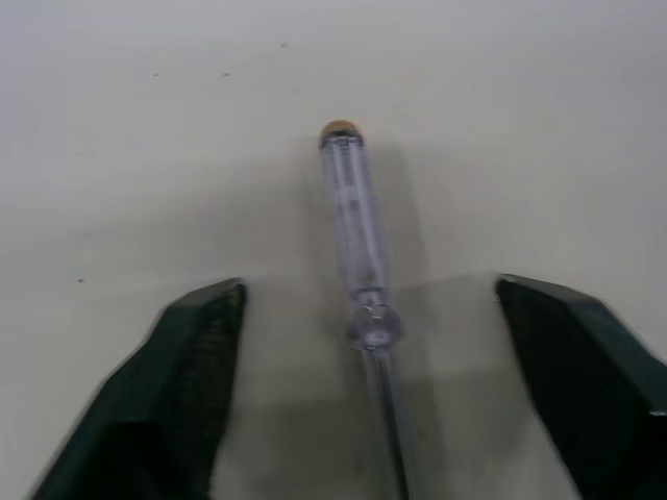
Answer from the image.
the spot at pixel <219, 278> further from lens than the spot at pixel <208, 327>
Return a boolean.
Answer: true
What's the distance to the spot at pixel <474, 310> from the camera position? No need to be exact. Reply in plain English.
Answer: It's 0.11 m away.
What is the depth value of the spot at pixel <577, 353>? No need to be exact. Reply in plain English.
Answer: Depth: 0.07 m.
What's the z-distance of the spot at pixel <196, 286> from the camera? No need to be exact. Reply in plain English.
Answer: Somewhere near 0.11 m.
